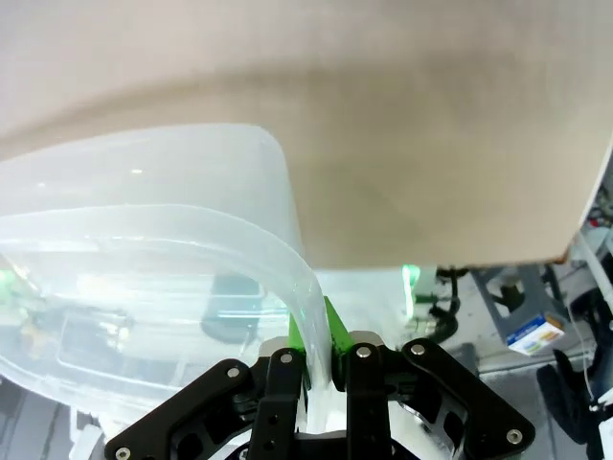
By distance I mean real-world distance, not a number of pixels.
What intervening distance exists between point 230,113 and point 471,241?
201 mm

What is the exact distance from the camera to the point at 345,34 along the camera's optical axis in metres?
0.159

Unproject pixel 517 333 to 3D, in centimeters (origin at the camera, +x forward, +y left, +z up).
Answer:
(113.9, -81.3, -37.3)

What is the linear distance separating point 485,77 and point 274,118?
12.6 cm

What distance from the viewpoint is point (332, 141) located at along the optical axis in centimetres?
20.5

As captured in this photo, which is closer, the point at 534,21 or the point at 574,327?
the point at 534,21

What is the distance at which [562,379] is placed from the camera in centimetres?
165.6

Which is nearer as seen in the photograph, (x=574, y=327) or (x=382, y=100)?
(x=382, y=100)

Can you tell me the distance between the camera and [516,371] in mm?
1994

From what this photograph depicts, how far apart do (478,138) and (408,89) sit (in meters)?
0.057

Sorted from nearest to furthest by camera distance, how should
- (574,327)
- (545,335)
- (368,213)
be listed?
(368,213) < (545,335) < (574,327)

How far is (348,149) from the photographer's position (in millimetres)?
208

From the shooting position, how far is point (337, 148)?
208mm

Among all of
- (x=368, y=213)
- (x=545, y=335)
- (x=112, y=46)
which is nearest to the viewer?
(x=112, y=46)

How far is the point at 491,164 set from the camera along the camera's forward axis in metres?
0.205

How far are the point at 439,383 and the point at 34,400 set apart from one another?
3.577 meters

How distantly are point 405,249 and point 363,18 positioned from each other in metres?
0.173

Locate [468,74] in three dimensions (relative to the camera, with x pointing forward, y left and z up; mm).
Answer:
(166, -91, 91)

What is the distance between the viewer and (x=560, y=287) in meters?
1.597

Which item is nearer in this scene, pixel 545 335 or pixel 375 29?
pixel 375 29

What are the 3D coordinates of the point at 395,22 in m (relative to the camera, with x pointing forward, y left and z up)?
(0.151, -0.045, 0.110)

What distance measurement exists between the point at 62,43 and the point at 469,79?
249 millimetres

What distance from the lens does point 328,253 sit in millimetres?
273
